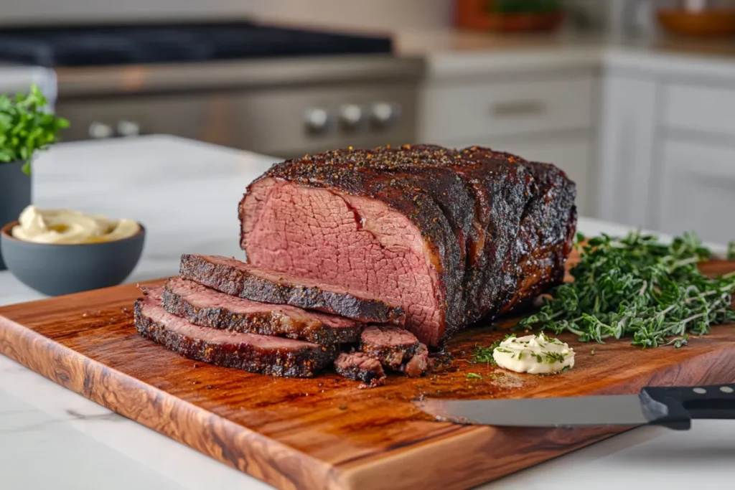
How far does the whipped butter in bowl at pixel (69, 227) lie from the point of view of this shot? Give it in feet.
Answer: Its depth is about 4.4 feet.
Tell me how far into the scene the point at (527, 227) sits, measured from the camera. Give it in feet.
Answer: Somewhere near 4.2 feet.
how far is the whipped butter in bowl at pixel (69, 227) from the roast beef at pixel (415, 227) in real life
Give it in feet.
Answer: It's about 1.1 feet.
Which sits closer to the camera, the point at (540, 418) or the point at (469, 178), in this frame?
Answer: The point at (540, 418), it seems.
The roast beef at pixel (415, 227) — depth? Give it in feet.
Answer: I'd say 3.8 feet.
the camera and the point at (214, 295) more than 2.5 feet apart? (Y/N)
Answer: Y.
